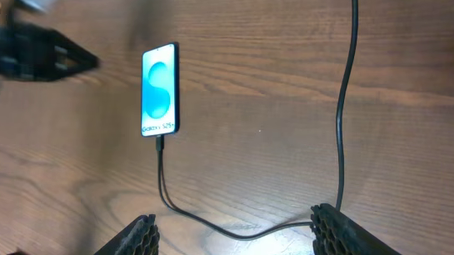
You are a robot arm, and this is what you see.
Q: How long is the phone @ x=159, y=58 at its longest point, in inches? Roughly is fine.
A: 6 in
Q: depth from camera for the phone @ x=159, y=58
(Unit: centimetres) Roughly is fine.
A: 47 cm
